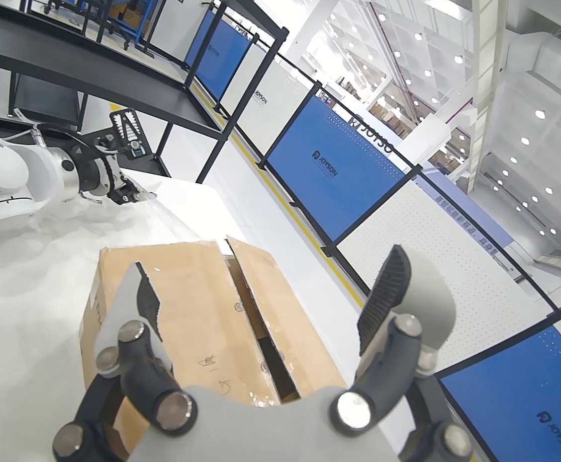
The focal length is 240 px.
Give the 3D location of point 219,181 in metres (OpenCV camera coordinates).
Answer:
(-0.570, -0.409, 2.140)

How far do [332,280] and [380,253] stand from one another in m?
0.522

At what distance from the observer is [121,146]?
0.346 metres

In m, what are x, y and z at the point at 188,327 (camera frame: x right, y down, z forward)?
(-0.087, 0.091, 0.217)

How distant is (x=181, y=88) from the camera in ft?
3.209

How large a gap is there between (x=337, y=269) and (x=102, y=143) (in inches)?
88.24

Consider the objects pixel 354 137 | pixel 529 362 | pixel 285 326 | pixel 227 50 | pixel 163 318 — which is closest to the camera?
pixel 163 318

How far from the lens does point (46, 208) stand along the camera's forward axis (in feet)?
0.998

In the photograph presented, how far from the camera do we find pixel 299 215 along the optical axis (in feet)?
8.793

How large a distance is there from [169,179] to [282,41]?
52.7 cm

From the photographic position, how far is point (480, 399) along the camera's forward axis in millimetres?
1744

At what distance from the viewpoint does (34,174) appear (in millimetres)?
294

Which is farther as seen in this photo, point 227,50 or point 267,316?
point 227,50

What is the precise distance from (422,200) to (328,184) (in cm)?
89.9

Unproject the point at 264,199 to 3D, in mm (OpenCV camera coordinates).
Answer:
(-191, -284, 2470)

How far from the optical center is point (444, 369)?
1.906 m

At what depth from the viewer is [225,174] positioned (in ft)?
7.544

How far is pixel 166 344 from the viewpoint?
201 mm

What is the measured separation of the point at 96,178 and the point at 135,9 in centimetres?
421.6

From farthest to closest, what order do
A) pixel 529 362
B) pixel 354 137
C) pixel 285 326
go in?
pixel 354 137
pixel 529 362
pixel 285 326

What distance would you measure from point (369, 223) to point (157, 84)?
1.995m

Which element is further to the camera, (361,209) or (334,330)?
(361,209)

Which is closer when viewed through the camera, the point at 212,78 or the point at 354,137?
the point at 354,137
